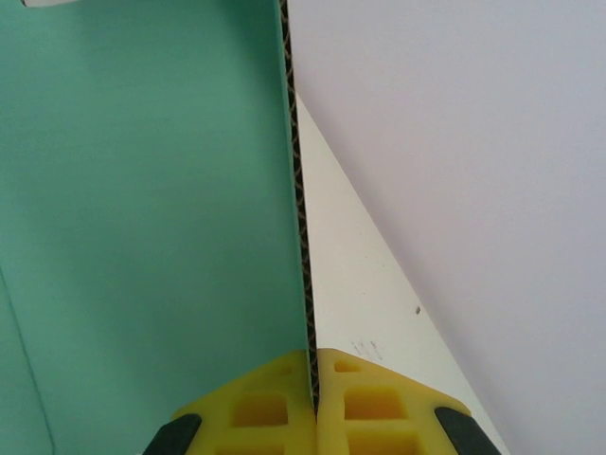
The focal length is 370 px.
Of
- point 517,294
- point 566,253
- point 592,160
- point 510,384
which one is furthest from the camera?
point 510,384

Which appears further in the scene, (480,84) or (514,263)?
(514,263)

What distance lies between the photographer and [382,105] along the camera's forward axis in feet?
1.321

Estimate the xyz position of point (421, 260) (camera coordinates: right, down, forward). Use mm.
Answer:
(140, 40, 444)

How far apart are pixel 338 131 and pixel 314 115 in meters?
0.039

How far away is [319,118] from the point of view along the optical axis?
45.4 centimetres

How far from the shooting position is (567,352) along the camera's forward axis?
1.241ft

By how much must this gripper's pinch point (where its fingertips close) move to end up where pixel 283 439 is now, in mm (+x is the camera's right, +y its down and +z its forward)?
(-4, -3, -36)

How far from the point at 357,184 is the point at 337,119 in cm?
8.3

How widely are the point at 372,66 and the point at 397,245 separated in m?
0.211

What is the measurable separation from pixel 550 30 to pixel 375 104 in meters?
0.165

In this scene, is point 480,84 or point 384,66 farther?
point 384,66

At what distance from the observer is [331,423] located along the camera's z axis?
0.060 metres

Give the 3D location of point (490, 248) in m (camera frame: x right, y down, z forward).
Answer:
(0.195, 0.023, 0.388)

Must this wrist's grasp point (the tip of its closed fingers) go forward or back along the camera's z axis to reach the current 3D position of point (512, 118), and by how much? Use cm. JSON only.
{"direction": "forward", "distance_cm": 24.7}

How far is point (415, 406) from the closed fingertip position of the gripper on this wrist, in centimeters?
3.5

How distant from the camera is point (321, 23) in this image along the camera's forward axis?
410mm

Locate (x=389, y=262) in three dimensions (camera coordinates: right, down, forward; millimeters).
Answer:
(106, 44, 465)

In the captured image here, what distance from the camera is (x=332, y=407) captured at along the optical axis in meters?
0.065

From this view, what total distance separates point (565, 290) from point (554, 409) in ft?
0.491

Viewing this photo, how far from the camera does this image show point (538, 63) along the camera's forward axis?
1.041 ft

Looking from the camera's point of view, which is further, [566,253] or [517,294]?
[517,294]

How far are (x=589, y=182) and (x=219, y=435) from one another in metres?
0.383

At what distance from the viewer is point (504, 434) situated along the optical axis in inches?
18.42

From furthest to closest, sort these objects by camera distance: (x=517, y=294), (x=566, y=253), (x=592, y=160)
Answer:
1. (x=517, y=294)
2. (x=566, y=253)
3. (x=592, y=160)

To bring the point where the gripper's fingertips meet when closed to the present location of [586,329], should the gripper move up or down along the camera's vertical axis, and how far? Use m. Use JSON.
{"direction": "down", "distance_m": 0.065}

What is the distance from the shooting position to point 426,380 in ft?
1.351
